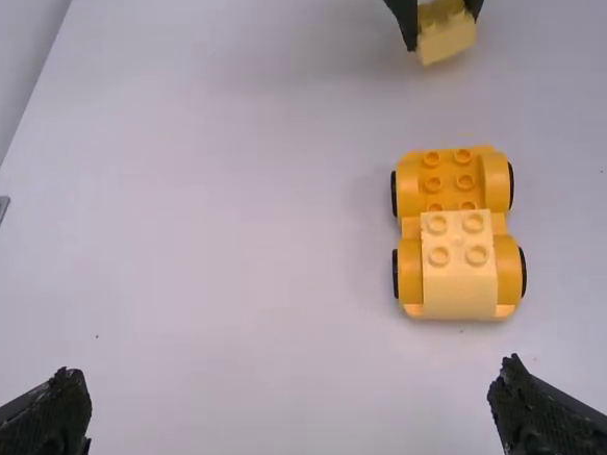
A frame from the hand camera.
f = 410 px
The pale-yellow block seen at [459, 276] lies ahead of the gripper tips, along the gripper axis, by 8.9 cm.
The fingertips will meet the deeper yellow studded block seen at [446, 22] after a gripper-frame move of 9.8 cm right, 8.6 cm up and 20.6 cm forward.
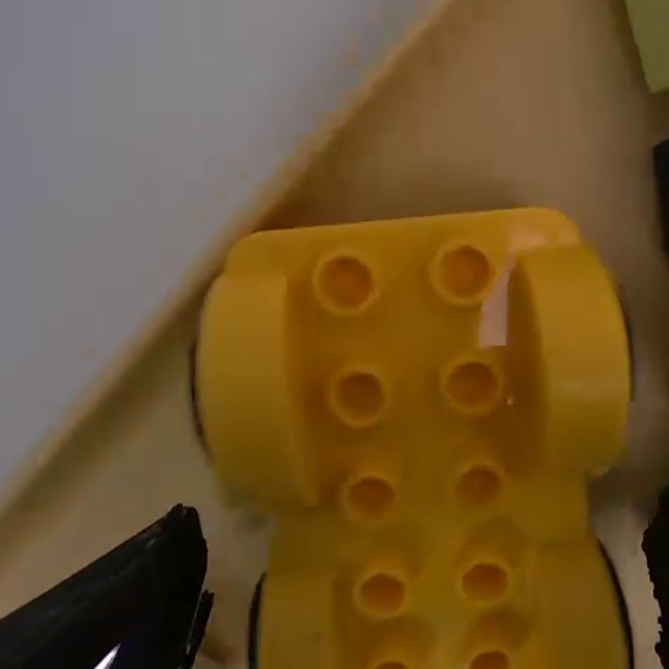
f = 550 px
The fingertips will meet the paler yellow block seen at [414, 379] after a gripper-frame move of 0.1 cm left, 3.4 cm up and 0.5 cm back.
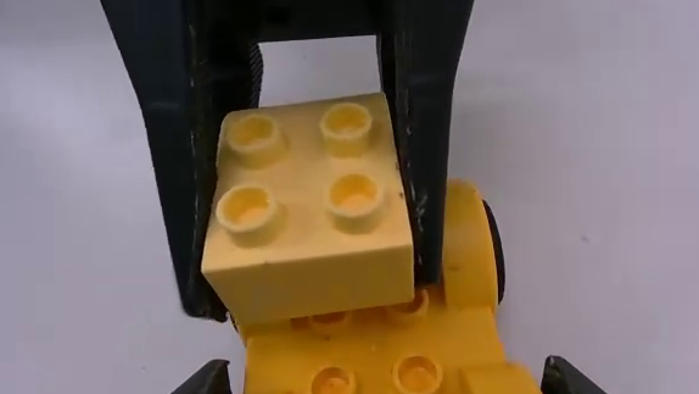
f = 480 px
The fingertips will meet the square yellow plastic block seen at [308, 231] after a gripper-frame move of 1.3 cm left, 3.6 cm up and 0.2 cm back.
